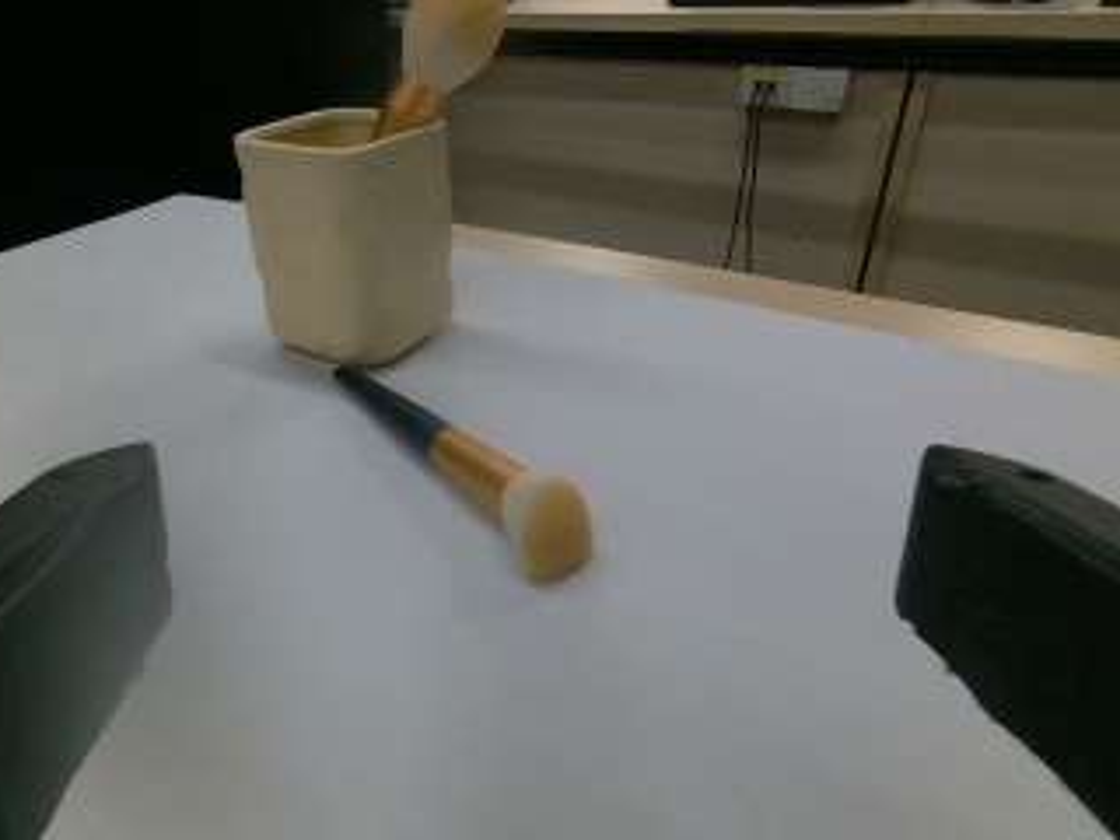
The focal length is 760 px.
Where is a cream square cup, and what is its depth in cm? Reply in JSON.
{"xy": [344, 194], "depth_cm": 32.7}
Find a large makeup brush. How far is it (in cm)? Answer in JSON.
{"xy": [533, 498], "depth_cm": 25.0}
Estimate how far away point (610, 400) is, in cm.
34.7
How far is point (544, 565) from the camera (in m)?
0.249
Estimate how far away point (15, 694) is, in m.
0.062
